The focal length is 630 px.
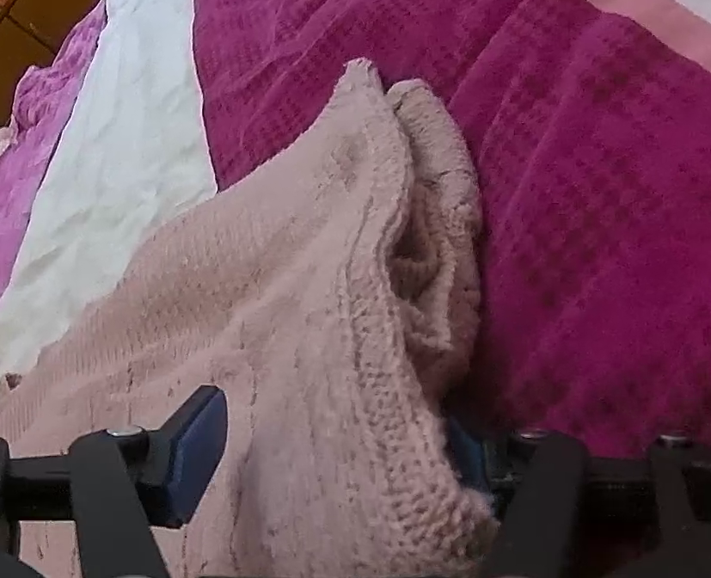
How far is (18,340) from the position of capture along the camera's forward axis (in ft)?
1.42

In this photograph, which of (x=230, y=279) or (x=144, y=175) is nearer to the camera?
(x=230, y=279)

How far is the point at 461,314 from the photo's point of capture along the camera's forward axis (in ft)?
0.46

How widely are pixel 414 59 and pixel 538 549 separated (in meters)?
0.21

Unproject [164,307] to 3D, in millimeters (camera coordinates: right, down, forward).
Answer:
(-72, 7, 235)

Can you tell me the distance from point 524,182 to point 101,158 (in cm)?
44.1

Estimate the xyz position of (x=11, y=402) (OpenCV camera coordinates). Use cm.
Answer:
(-18.8, 6.5, 31.4)

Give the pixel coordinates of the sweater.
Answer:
(291,316)

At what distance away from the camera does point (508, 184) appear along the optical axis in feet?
0.54

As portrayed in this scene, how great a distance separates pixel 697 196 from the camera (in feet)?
0.38

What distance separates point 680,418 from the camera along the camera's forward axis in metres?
0.10

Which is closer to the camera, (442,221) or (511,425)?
(511,425)

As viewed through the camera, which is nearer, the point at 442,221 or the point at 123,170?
the point at 442,221

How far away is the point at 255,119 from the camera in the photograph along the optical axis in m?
0.31

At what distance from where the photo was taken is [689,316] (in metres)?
0.11

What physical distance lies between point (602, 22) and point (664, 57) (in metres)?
0.03

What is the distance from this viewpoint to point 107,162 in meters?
0.48

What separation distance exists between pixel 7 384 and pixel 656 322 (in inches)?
15.68
